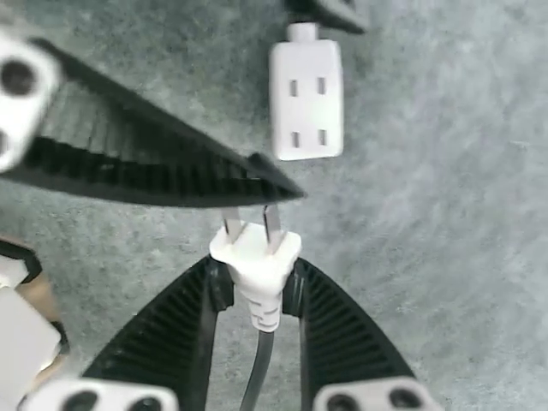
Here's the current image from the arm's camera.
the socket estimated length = 2.3 inches
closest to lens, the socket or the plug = The plug
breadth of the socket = 1.2 inches
